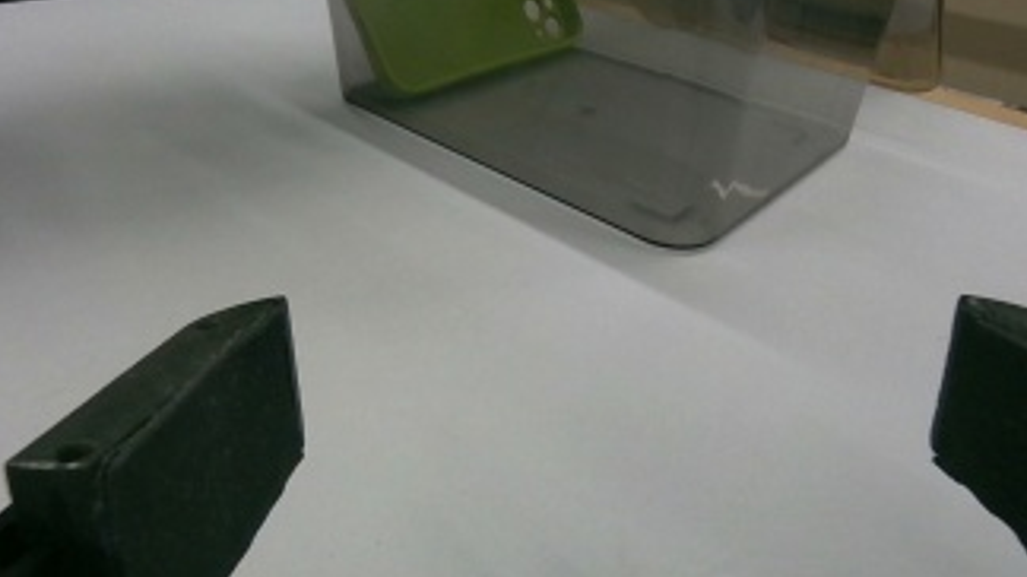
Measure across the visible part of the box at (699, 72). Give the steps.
Real span ~ 34.7 cm
Edges: (340, 72), (936, 72)
Span in the image = 936 - 340 = 596 px
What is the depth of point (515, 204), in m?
0.284
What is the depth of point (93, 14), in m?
0.466
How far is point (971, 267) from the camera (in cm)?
26.3
